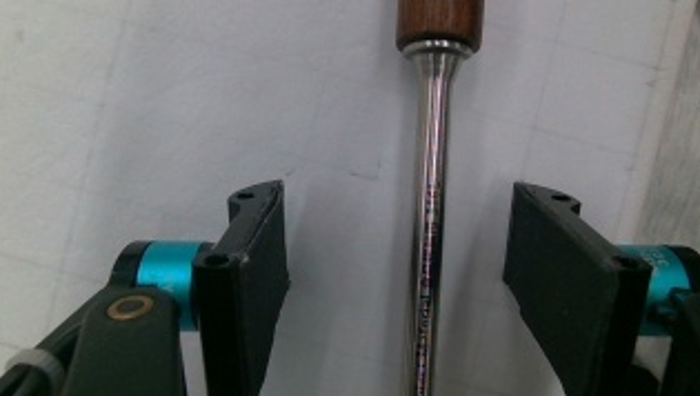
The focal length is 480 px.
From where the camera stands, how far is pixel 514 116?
4.16 inches

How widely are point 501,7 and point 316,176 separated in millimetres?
55

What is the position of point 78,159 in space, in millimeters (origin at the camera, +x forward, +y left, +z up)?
(109, 61, 9)

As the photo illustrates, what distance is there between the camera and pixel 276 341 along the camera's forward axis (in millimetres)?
108

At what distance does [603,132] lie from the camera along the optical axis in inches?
4.14

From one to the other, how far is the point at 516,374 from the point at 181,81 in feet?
0.325

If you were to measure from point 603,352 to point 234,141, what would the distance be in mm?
81

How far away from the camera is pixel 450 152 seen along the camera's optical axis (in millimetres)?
106

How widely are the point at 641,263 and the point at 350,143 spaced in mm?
62

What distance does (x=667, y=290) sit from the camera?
0.229 feet

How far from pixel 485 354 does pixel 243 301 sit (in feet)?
0.208

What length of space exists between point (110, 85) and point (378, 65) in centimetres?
6.1

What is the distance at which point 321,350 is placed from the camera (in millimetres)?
107

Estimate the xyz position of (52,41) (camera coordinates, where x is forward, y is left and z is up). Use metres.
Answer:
(0.109, 0.068, 0.036)

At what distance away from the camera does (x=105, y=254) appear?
0.109 meters

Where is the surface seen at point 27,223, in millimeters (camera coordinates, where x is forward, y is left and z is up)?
(109, 73, -6)

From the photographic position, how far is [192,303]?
0.234 ft

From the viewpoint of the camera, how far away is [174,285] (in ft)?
0.234
